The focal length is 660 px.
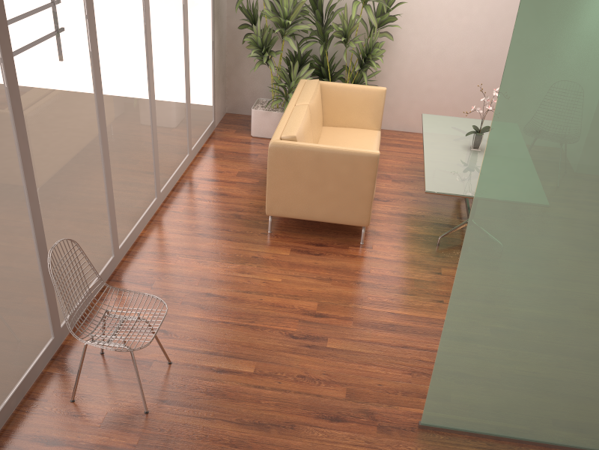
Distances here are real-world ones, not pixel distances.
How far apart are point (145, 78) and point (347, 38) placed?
8.04ft

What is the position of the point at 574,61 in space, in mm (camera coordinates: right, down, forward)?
(1075, -631, 2716)

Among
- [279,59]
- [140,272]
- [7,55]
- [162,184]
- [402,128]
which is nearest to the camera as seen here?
[7,55]

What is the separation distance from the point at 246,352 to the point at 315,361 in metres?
0.45

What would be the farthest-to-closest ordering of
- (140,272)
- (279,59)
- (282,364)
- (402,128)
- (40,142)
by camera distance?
(402,128)
(279,59)
(140,272)
(282,364)
(40,142)

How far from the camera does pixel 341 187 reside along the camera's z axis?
17.5ft

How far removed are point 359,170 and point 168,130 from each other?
5.96 feet

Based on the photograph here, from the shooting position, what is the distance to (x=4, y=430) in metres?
3.45

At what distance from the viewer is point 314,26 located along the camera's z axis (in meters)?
7.64

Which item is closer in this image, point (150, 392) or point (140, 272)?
point (150, 392)

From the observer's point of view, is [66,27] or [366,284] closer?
[66,27]

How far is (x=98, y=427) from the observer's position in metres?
3.52

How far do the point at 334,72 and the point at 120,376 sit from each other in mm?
4718

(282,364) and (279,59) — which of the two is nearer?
(282,364)

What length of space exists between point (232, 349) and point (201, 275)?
3.00 feet

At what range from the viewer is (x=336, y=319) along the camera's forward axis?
15.0ft

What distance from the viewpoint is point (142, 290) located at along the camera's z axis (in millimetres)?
4734

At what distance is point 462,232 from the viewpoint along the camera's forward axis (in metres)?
5.85

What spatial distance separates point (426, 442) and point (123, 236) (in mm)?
2769

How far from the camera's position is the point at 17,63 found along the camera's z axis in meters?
3.37

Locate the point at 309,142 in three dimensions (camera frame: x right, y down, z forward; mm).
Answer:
(84, -684, 5729)

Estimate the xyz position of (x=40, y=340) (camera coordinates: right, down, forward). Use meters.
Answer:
(-1.54, 0.68, 3.83)

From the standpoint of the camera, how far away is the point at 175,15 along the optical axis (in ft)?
19.2
